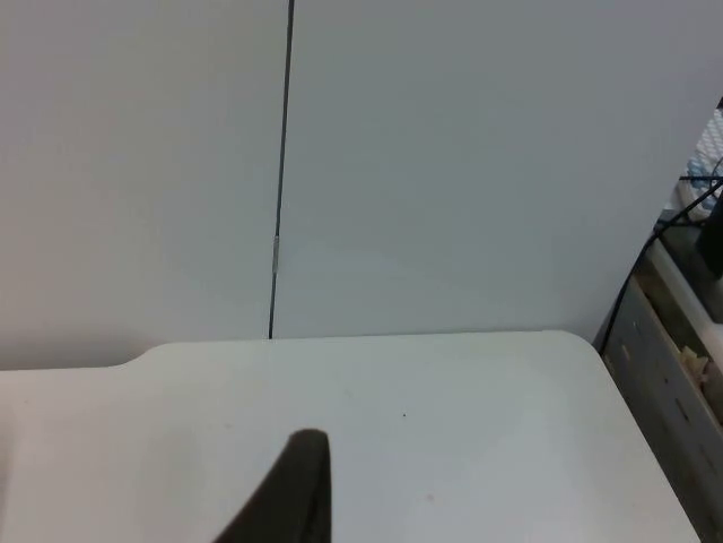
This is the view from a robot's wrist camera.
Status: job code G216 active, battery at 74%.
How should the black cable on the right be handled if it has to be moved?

Gently, without pulling or kinking it

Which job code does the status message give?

G216

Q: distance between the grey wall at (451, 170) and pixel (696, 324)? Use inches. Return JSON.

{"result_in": 17.5}

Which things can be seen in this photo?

A white tabletop, pale grey panels, black cables, some clutter at the right edge and a dark gripper finger are in view.

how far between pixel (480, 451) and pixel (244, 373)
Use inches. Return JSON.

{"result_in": 10.0}

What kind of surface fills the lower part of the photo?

A smooth white tabletop

